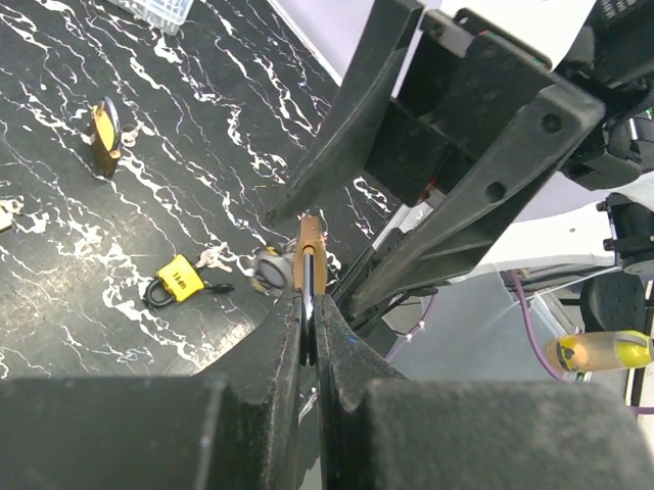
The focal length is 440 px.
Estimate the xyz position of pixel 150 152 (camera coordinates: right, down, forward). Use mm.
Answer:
(-229, -120, 567)

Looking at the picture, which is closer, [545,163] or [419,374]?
[545,163]

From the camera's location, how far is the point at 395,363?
69.3 centimetres

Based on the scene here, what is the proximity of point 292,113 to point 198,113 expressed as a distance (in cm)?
16.1

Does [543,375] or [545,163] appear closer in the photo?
[545,163]

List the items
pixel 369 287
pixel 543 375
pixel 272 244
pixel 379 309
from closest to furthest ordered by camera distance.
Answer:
pixel 369 287 < pixel 272 244 < pixel 379 309 < pixel 543 375

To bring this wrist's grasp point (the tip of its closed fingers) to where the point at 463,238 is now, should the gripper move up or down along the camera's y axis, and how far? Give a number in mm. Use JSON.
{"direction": "up", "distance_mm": 22}

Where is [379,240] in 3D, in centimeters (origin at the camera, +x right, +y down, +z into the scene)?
(8.8, -0.7, 74.8)

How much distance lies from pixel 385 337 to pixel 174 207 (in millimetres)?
370

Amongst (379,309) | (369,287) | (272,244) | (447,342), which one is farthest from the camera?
(447,342)

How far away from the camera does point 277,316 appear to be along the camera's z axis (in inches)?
4.46

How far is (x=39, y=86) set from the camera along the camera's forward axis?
51.3cm

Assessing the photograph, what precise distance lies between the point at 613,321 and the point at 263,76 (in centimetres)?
132.1

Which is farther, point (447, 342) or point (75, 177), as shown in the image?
point (447, 342)

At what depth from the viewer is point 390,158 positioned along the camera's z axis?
249 mm

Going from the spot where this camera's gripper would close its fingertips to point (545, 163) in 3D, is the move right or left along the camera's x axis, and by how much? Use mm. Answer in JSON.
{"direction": "right", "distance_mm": 93}

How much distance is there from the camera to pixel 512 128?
0.588 ft

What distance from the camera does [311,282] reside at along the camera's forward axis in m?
0.15

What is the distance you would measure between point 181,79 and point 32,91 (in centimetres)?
19.0

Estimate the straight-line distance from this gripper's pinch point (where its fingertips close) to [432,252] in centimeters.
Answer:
8.3

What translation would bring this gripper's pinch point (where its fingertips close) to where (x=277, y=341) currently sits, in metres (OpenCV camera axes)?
(-0.004, 0.002, -0.053)

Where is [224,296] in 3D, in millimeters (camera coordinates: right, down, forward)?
(-133, 67, 568)

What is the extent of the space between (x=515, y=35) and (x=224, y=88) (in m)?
0.54

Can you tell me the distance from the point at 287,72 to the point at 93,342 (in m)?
0.51

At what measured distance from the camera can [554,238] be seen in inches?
19.99

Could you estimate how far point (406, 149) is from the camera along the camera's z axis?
24.0 cm

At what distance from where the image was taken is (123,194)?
532 mm
